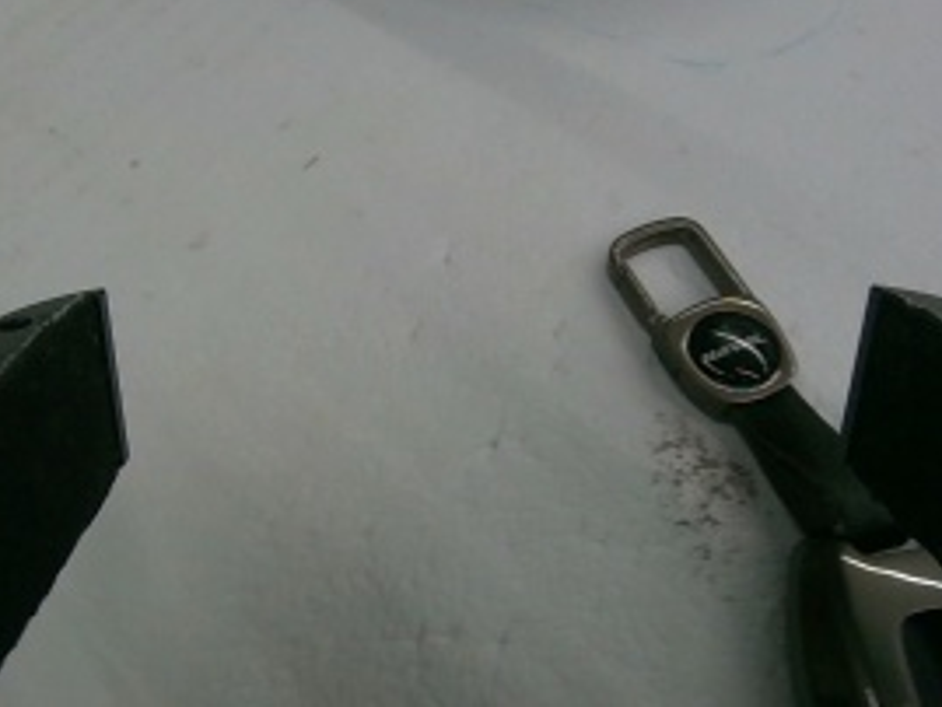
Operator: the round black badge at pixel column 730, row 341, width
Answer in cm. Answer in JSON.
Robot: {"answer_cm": 1.5}
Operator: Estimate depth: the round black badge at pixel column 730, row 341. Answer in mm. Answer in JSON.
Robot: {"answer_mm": 138}
